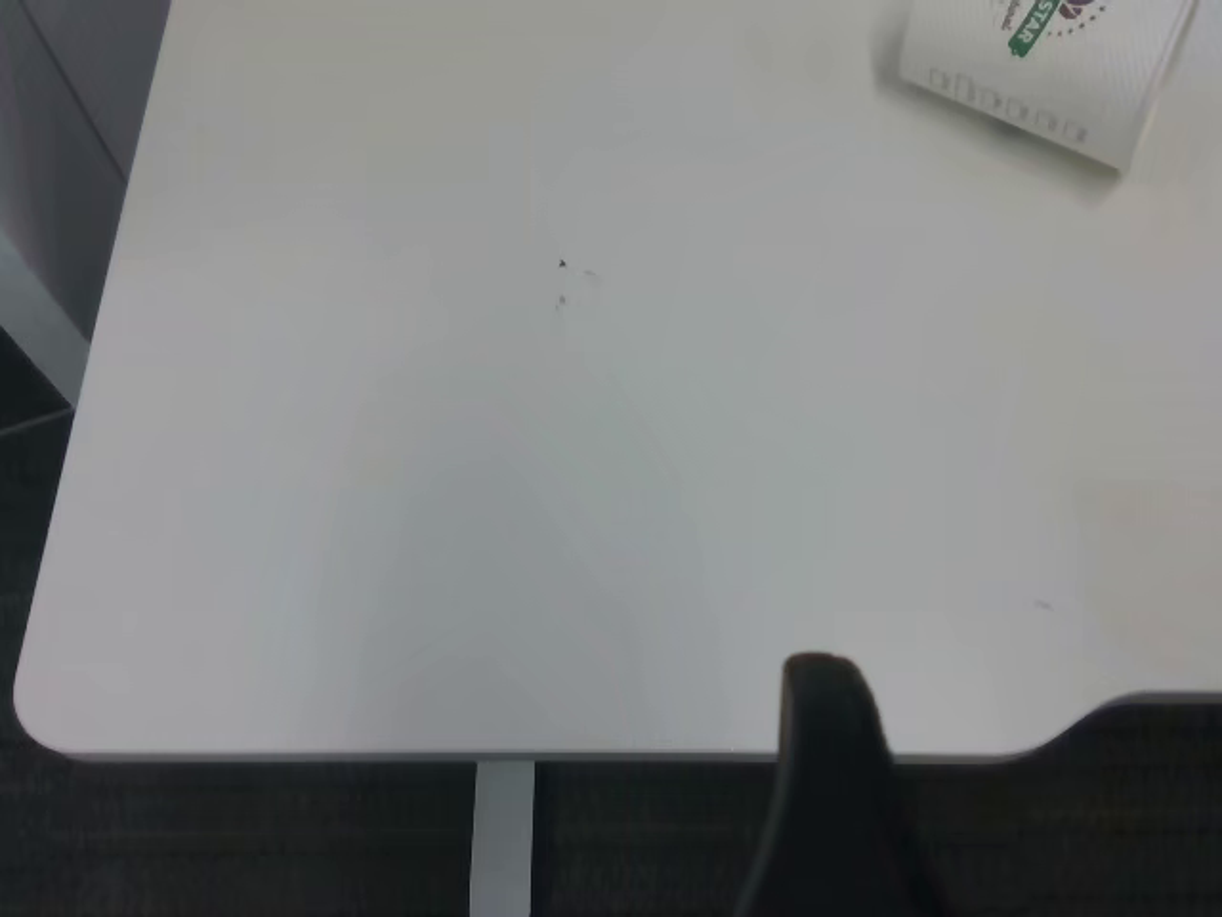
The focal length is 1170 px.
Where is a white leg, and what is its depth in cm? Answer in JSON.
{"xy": [499, 839], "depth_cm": 129.0}
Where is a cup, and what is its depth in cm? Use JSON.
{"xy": [1039, 67], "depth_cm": 53.9}
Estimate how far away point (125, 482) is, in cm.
52.6
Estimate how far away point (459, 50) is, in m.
0.629
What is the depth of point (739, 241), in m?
0.574
